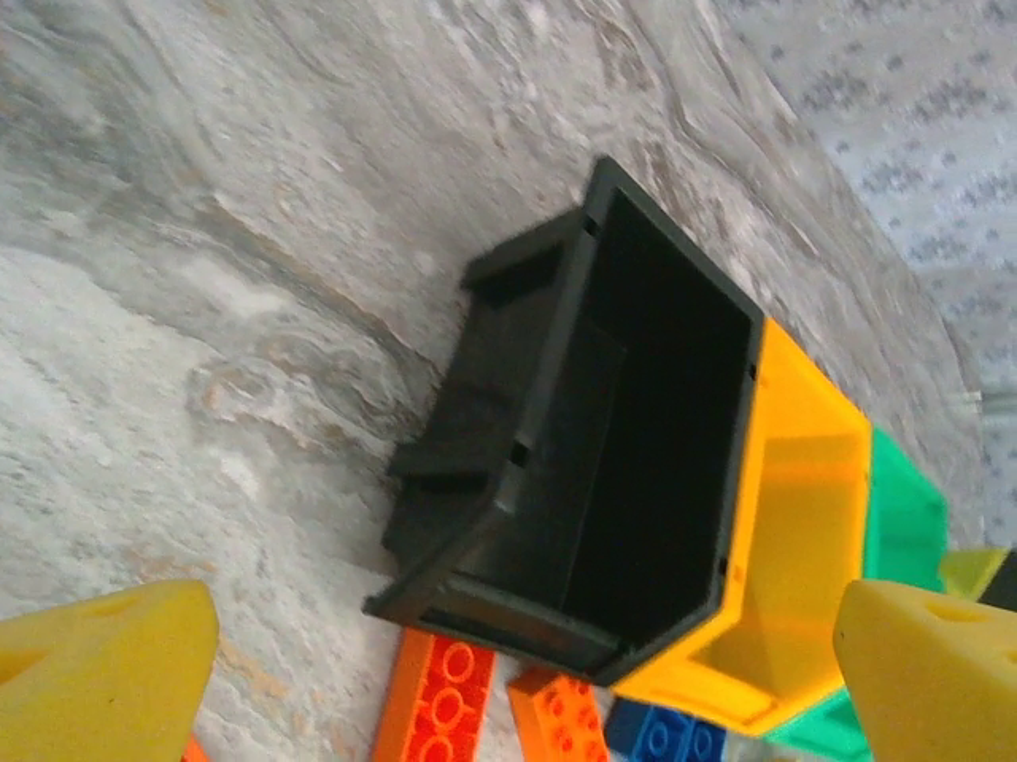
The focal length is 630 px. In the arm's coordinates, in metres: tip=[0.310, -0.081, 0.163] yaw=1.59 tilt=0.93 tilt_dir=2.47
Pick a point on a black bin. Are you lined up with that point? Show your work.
Black bin: at (618, 446)
Where the gripper would land if lowered straight down: (230, 564)
Offset right in the picture ≈ 0.178 m
Offset up in the picture ≈ 0.051 m
Picture right, in the arm's axes = (cos(yaw), sin(yaw)) = (cos(1.59), sin(1.59)) = (-0.019, 1.000)
Picture up, in the arm's axes = (-sin(yaw), cos(yaw)) = (-1.000, -0.019)
Move = offset right × picture right + offset up × picture up = 0.178 × (-0.019, 1.000) + 0.051 × (-1.000, -0.019) = (-0.054, 0.177) m
Target = tip + move = (0.310, -0.081) + (-0.054, 0.177) = (0.256, 0.096) m
Length of the move = √((-0.054)² + 0.177²) = 0.185 m
Lined up (within 0.02 m)? 0.185 ≥ 0.02, so no
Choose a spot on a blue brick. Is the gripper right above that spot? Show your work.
Blue brick: at (668, 740)
Where the gripper would land if lowered straight down: (230, 564)
Offset right in the picture ≈ 0.207 m
Offset up in the picture ≈ -0.091 m
Picture right, in the arm's axes = (cos(yaw), sin(yaw)) = (cos(1.59), sin(1.59)) = (-0.019, 1.000)
Picture up, in the arm's axes = (-sin(yaw), cos(yaw)) = (-1.000, -0.019)
Move = offset right × picture right + offset up × picture up = 0.207 × (-0.019, 1.000) + (-0.091) × (-1.000, -0.019) = (0.087, 0.209) m
Target = tip + move = (0.310, -0.081) + (0.087, 0.209) = (0.397, 0.128) m
Length of the move = √(0.087² + 0.209²) = 0.226 m
Lined up (within 0.02 m)? 0.226 ≥ 0.02, so no
